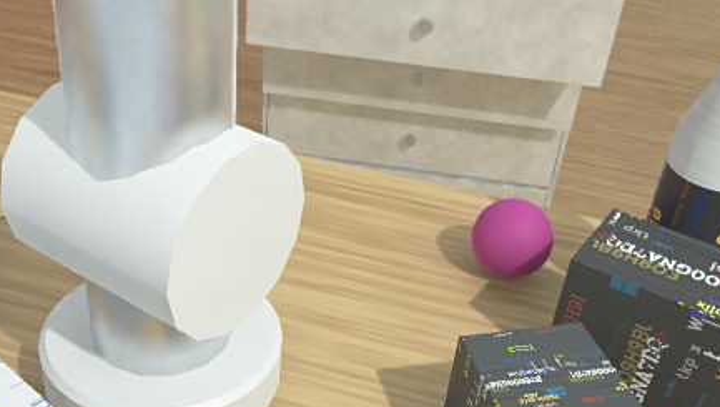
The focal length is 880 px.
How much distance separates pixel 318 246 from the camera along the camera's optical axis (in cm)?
64.7

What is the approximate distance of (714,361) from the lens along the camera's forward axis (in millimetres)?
495

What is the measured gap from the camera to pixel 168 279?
1.283ft

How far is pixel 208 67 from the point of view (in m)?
0.390

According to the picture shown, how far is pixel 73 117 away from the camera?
401mm

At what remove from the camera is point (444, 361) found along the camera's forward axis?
55.4 cm

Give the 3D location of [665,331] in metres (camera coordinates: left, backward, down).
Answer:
(-0.172, -0.504, 0.073)

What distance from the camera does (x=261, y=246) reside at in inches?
17.75

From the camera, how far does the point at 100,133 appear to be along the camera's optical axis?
39.4 centimetres

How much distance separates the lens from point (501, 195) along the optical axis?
191.0 centimetres

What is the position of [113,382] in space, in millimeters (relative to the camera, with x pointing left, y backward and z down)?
(132, -462, 96)
